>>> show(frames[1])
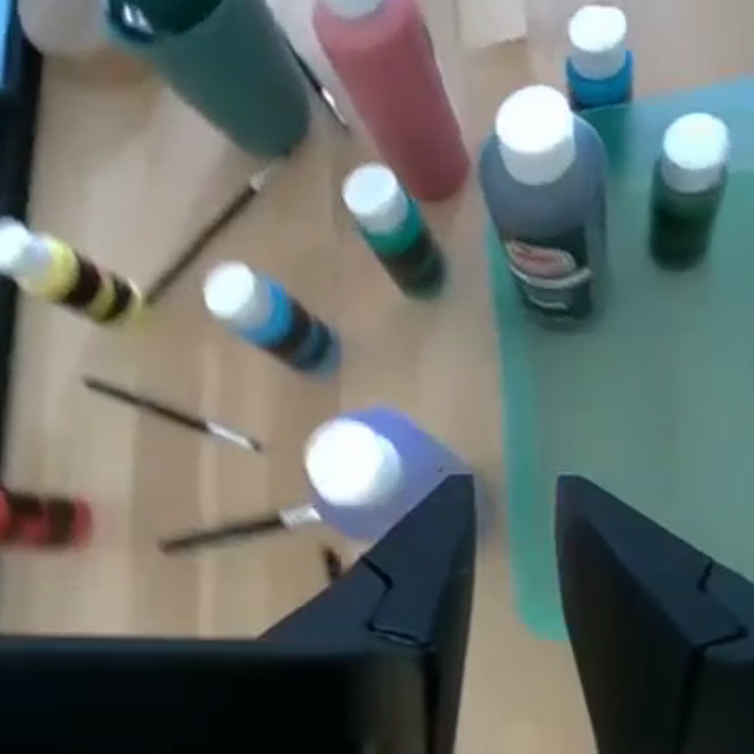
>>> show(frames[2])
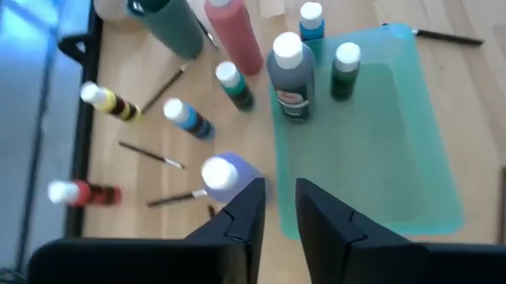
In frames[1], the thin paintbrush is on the left.
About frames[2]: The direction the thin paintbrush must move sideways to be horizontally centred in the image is right.
